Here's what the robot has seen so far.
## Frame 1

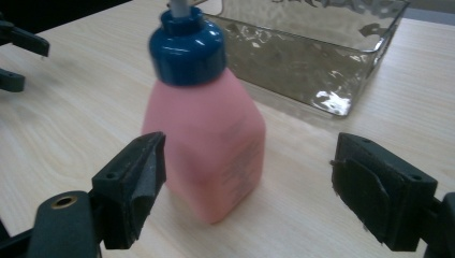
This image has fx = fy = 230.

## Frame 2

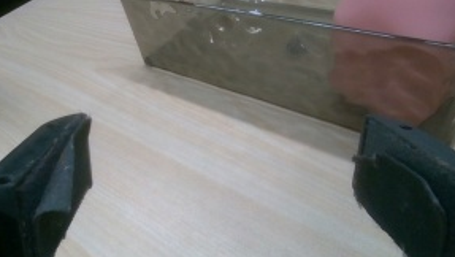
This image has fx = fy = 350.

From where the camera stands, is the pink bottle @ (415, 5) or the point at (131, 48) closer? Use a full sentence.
For the pink bottle @ (415, 5) versus the point at (131, 48), closer to the camera is the pink bottle @ (415, 5).
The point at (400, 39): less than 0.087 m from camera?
No
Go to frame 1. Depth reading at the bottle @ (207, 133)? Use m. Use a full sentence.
The bottle @ (207, 133) is at a depth of 0.122 m.
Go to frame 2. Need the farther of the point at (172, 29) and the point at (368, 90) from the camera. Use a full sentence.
Depth comparison of the point at (172, 29) and the point at (368, 90): the farther is the point at (172, 29).
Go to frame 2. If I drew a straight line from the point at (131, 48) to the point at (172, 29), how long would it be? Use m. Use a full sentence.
Taking depth into account, the point at (131, 48) and the point at (172, 29) are 0.110 m apart.
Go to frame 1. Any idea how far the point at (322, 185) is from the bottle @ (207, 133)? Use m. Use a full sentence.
The estimated distance from the bottle @ (207, 133) to the point at (322, 185) is 0.126 m.
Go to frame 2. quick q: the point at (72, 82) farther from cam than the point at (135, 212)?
Yes
